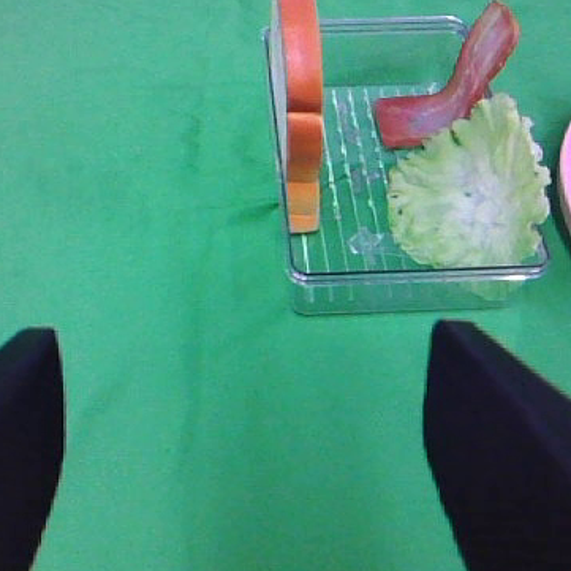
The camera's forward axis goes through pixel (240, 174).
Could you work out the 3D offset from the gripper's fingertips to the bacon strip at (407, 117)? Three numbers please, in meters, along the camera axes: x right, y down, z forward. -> (0.110, -0.069, 0.394)
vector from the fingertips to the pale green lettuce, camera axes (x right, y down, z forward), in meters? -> (0.135, -0.020, 0.342)
